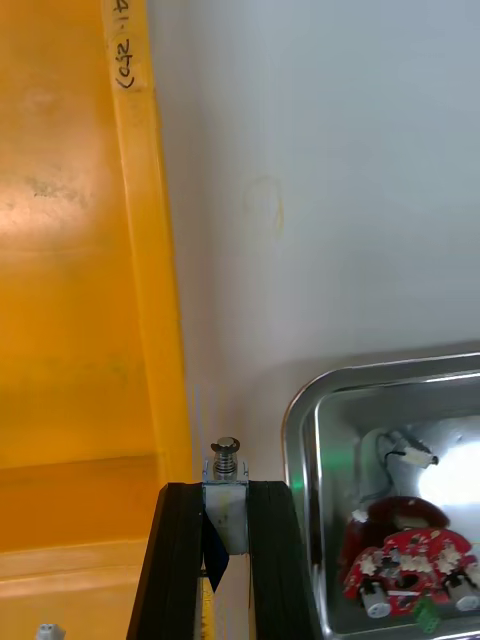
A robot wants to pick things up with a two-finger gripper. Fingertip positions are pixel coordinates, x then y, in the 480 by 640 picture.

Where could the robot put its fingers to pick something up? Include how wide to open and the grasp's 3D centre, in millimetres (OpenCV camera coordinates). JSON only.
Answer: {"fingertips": [[400, 470], [420, 428]], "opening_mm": 33, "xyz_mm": [120, 93, 260]}

